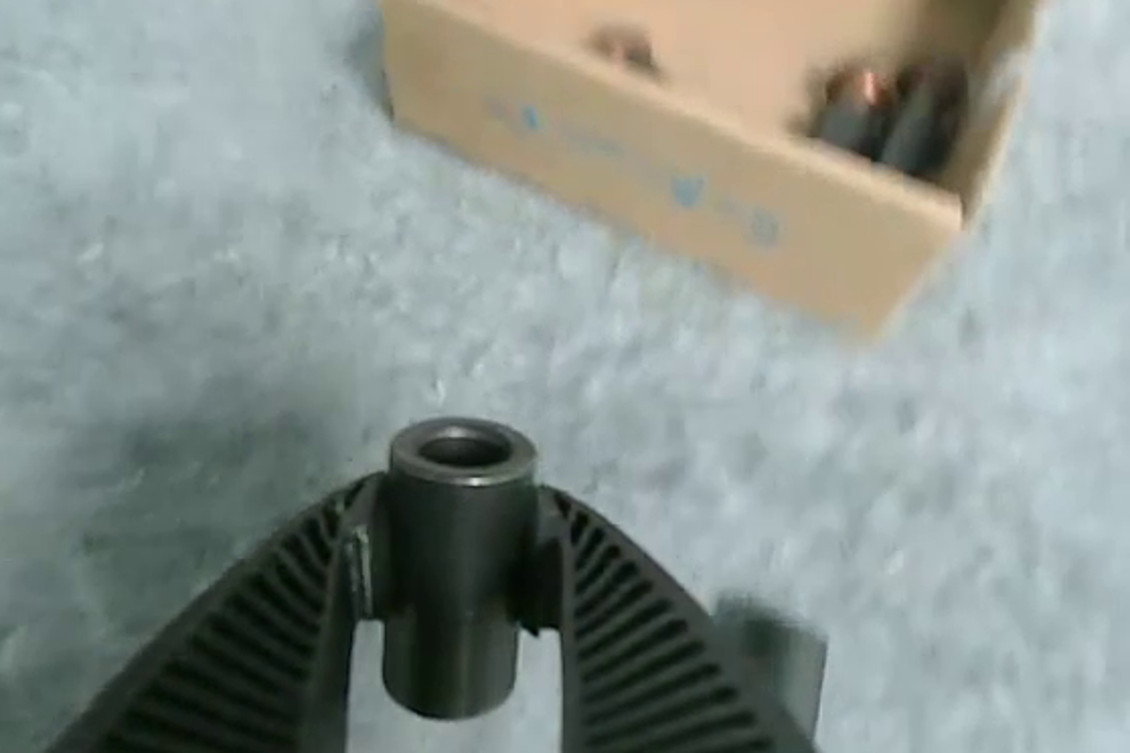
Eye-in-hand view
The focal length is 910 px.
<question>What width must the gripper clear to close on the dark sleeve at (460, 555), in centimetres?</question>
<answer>2</answer>
